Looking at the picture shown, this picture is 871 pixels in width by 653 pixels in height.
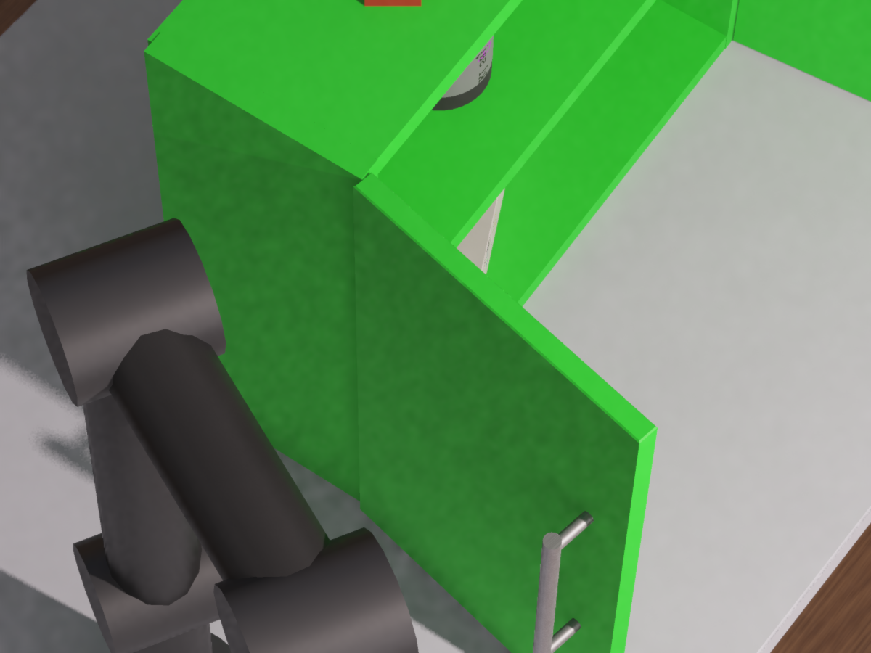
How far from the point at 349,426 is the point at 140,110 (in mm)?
360

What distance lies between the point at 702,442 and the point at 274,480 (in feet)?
2.209

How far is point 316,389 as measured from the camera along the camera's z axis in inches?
81.35

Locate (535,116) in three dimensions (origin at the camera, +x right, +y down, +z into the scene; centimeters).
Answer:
(6.4, -13.4, 206.6)

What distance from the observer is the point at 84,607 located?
83.46 inches

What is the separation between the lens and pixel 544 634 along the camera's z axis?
192.8 centimetres

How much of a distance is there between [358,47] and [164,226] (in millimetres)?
293

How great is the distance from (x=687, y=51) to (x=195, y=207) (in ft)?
1.649

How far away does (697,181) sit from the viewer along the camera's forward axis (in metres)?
2.292

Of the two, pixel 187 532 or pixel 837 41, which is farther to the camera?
pixel 837 41

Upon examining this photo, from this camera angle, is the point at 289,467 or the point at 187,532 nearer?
the point at 187,532

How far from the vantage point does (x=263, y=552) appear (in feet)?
5.084

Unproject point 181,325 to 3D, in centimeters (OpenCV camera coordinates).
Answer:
(-12.4, -0.1, 158.1)

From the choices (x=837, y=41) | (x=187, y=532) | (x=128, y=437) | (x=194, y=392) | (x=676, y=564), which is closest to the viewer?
(x=194, y=392)

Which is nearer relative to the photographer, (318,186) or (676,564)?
(318,186)

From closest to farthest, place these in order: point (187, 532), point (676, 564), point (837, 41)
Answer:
point (187, 532) < point (676, 564) < point (837, 41)

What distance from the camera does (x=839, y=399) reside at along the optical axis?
7.232ft

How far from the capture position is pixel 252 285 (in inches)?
78.93

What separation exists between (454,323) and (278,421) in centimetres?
34.4

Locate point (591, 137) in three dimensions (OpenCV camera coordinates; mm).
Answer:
(111, -134, 2290)

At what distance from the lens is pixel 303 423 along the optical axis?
2.120 metres

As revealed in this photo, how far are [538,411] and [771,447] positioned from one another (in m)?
0.414

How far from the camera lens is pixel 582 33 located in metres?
2.099
